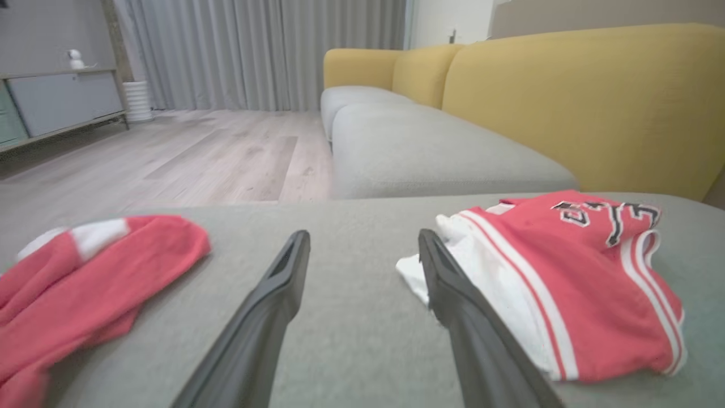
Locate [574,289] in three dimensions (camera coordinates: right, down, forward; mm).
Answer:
(151, 51, 194)

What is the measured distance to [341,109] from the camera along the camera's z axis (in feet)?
4.741

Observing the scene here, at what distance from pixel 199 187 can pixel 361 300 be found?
1357 millimetres

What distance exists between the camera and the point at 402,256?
0.267 meters

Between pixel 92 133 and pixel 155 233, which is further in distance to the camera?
pixel 92 133

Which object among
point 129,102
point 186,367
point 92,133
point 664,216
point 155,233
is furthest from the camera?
point 129,102

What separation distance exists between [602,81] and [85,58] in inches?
134.76

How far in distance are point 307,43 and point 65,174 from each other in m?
2.580

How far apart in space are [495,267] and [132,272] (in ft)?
0.909

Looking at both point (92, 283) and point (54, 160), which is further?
point (54, 160)

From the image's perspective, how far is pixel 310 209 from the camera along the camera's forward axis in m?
0.367

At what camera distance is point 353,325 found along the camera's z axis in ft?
0.651

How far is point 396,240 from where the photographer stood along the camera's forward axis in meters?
0.293

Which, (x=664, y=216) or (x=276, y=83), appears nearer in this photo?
(x=664, y=216)

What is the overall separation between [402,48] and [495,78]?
2.606 metres

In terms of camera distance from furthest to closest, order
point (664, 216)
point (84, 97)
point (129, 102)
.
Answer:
1. point (129, 102)
2. point (84, 97)
3. point (664, 216)

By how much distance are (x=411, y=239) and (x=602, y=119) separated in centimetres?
68.5

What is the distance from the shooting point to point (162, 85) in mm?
3067

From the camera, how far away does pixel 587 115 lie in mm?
686

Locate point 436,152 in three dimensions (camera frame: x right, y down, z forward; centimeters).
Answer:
(18.0, -15.8, 67.2)

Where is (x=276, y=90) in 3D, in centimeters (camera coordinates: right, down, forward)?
(-102.7, -150.0, 326.4)

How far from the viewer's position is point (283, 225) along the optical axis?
321 millimetres

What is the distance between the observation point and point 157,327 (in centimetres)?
19.4
